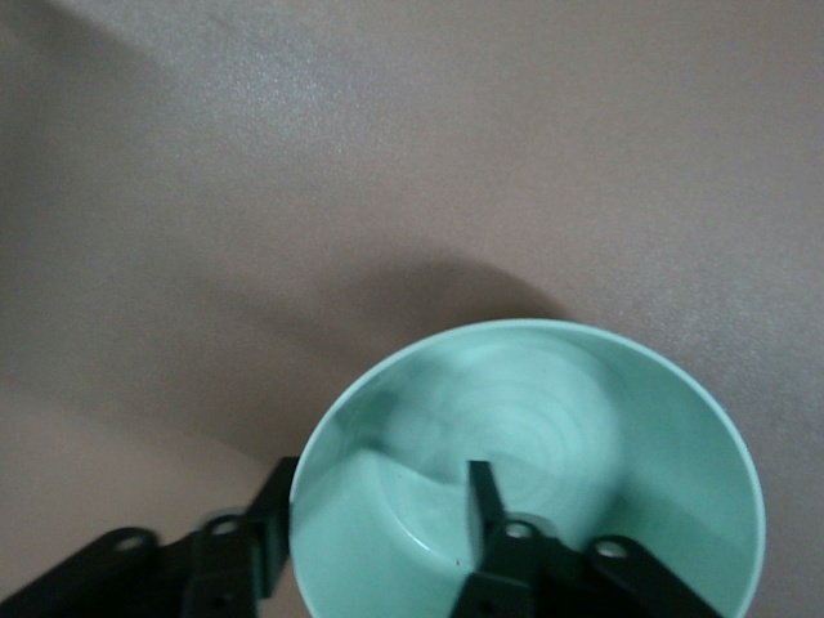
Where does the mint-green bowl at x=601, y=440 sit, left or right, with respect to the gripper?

right

